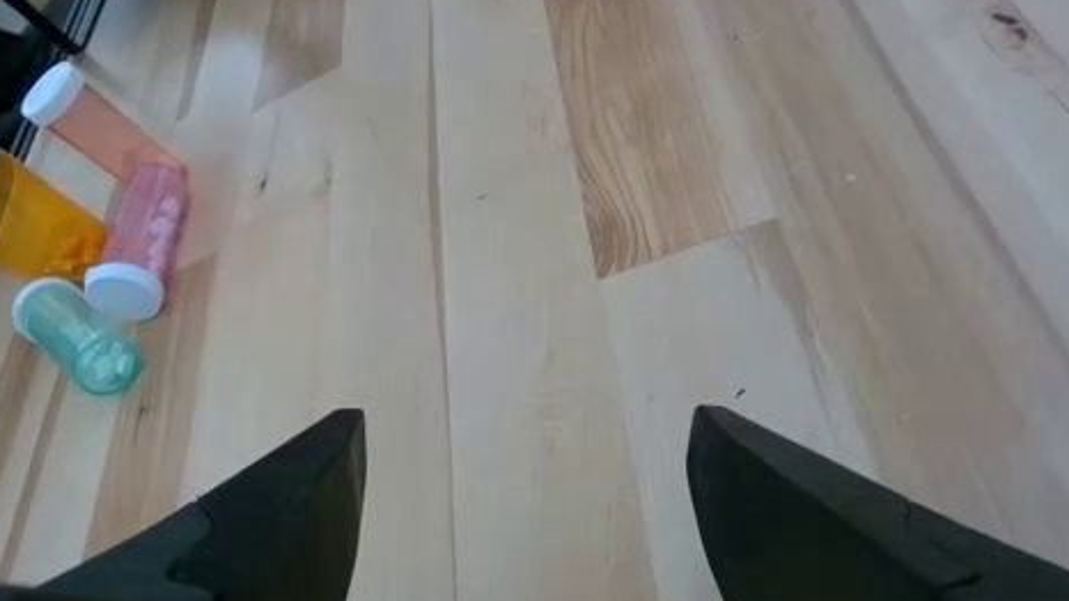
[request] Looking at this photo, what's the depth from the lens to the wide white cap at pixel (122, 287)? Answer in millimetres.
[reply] It's 263 mm away.
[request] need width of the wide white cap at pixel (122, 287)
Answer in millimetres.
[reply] About 27 mm.
